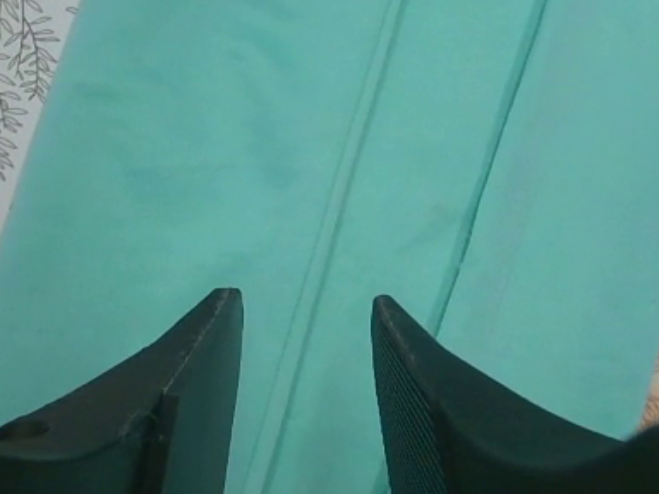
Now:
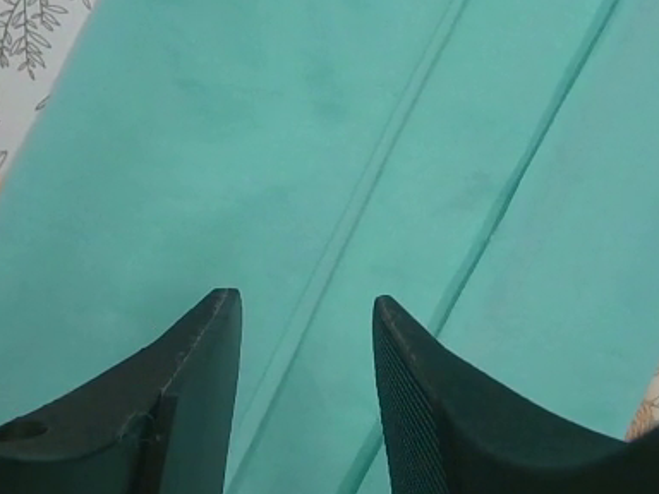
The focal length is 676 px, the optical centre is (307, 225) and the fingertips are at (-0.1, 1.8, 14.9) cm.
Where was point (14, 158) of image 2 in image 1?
out of view
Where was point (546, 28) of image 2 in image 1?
[477, 53]
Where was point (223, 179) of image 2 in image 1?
[191, 253]
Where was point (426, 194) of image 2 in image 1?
[388, 236]
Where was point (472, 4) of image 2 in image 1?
[399, 44]
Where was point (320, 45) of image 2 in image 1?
[260, 111]
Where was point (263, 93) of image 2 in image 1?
[212, 168]
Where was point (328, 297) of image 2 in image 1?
[309, 354]
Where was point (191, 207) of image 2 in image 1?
[165, 284]
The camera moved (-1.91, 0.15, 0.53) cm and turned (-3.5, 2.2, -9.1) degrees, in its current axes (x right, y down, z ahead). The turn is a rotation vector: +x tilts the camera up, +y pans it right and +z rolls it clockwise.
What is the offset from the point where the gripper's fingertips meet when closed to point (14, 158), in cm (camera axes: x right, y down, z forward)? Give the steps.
Same point in image 1: out of view, so can't triangulate
Depth by eye ≈ 22.5 cm
Right of the camera = (x − centre x) × depth ÷ focal length = (14 − 307) × 22.5 ÷ 676 = -9.8 cm
Down from the camera = (y − centre y) × depth ÷ focal length = (158 − 225) × 22.5 ÷ 676 = -2.2 cm
From the fingertips = (right, down, depth) − fingertips = (-9.8, -2.2, 22.5) − (-0.1, 1.8, 14.9) = (-9.7, -4.0, 7.6) cm
Between the fingers? no
